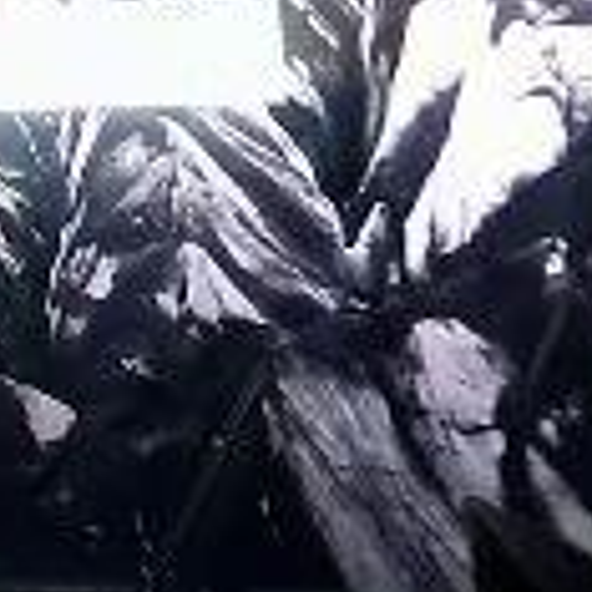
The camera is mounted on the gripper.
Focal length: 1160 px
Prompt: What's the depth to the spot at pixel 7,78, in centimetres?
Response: 32.4 centimetres

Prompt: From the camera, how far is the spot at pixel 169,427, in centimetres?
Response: 35.7 centimetres

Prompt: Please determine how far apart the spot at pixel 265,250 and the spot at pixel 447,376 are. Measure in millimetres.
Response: 62 millimetres

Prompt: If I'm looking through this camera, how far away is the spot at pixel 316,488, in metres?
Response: 0.354 metres

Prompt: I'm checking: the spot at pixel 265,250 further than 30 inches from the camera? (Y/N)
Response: N

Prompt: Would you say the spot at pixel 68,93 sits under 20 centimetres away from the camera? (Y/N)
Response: N

